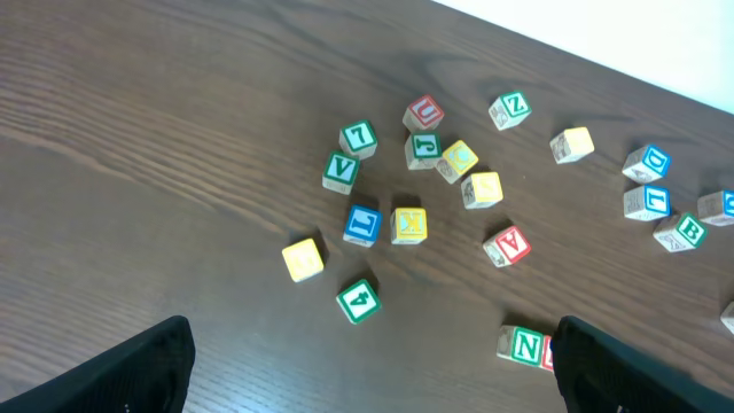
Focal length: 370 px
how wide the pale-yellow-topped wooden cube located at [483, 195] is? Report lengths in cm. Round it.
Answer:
4
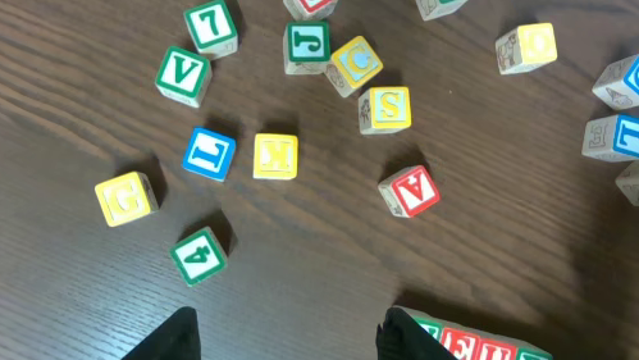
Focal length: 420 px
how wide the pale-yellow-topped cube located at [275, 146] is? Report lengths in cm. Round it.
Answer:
3
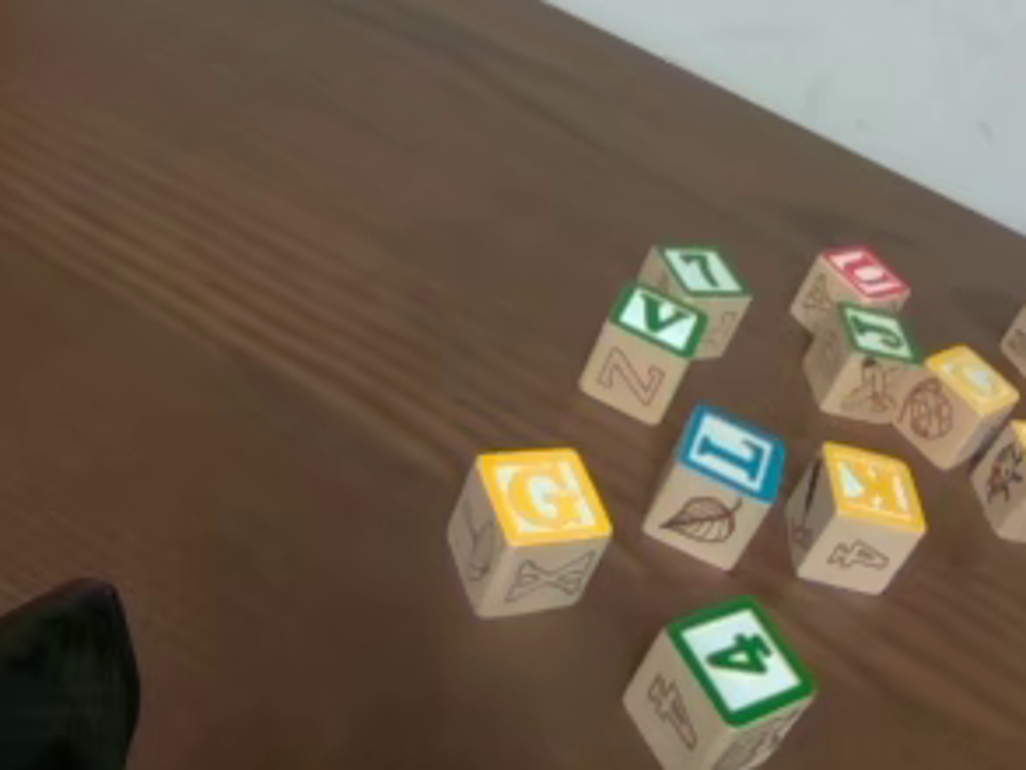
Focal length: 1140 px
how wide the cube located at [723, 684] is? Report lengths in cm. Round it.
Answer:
4
